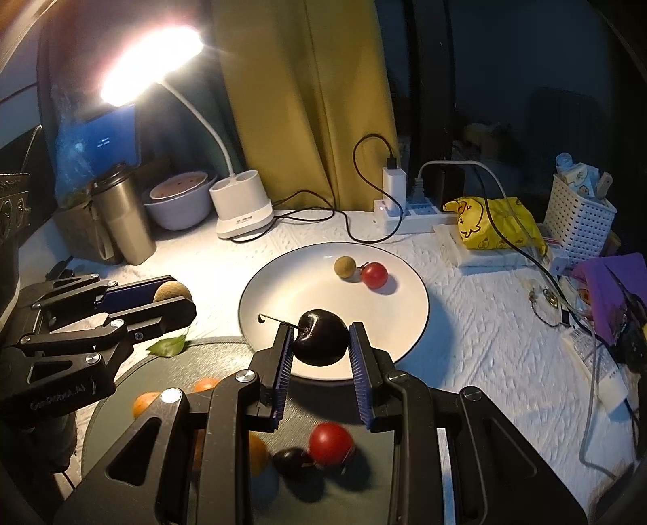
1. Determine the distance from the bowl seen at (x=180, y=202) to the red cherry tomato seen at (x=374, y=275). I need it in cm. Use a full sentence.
The Euclidean distance from the bowl seen at (x=180, y=202) to the red cherry tomato seen at (x=374, y=275) measures 32.8cm.
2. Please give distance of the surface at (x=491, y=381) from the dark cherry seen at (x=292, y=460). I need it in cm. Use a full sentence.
From the surface at (x=491, y=381) to the dark cherry seen at (x=292, y=460) it is 17.3cm.
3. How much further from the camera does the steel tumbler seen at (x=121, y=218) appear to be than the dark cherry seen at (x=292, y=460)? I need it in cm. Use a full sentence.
Measured from the camera, the steel tumbler seen at (x=121, y=218) sits behind the dark cherry seen at (x=292, y=460) by 17.4cm.
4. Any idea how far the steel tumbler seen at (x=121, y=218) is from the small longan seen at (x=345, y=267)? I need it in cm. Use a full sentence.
Measured point to point, the steel tumbler seen at (x=121, y=218) and the small longan seen at (x=345, y=267) are 34.6cm apart.
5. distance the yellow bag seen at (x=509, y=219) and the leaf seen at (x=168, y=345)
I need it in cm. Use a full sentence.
The estimated distance from the leaf seen at (x=168, y=345) to the yellow bag seen at (x=509, y=219) is 42.9cm.
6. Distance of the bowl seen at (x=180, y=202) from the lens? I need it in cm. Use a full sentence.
From where the picture was taken, the bowl seen at (x=180, y=202) is about 35.9cm away.
